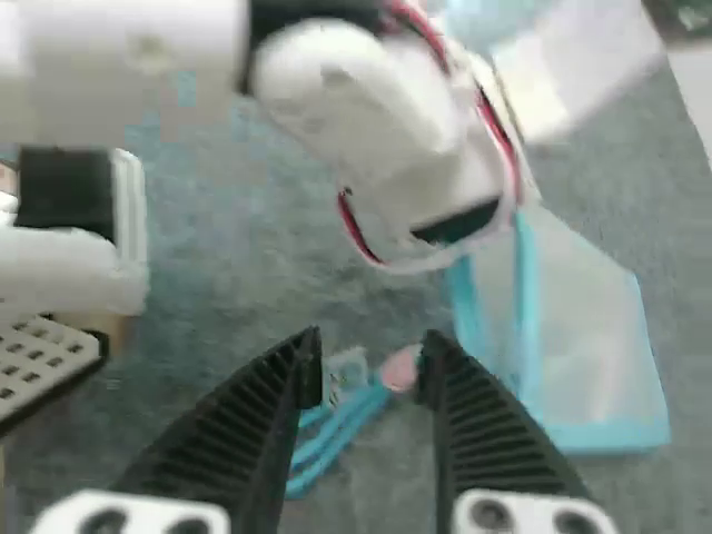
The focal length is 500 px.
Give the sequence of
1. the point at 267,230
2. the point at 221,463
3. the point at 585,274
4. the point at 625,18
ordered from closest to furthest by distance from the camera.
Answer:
the point at 221,463, the point at 267,230, the point at 585,274, the point at 625,18

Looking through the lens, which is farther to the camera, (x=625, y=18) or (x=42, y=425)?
(x=625, y=18)

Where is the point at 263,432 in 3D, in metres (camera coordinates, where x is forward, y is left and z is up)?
(0.097, 0.020, -0.032)

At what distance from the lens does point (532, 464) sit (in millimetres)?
87

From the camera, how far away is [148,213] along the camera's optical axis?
0.281m

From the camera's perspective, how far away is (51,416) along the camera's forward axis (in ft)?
0.772

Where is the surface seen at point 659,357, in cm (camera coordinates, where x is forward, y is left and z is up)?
(36.5, -21.2, -6.5)

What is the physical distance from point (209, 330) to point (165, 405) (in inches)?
1.68

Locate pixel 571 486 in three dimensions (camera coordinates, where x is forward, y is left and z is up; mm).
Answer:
(83, -34, -36)

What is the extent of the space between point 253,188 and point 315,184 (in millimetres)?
39

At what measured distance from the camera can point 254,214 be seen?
0.984 ft

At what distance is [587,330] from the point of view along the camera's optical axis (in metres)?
0.352

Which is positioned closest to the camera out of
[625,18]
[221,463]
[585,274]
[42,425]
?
[221,463]

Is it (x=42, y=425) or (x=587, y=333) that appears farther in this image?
(x=587, y=333)

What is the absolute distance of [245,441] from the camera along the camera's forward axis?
3.70 inches

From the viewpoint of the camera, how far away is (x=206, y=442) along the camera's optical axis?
0.091m

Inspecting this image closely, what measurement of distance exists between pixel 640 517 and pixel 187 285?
31.1 cm

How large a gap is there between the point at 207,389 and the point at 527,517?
0.713 ft

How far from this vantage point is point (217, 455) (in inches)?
3.50

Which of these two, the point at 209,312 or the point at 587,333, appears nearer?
the point at 209,312

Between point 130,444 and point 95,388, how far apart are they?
3.2 centimetres

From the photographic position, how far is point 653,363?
36.1 centimetres

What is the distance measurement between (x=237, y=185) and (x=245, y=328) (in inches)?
3.47
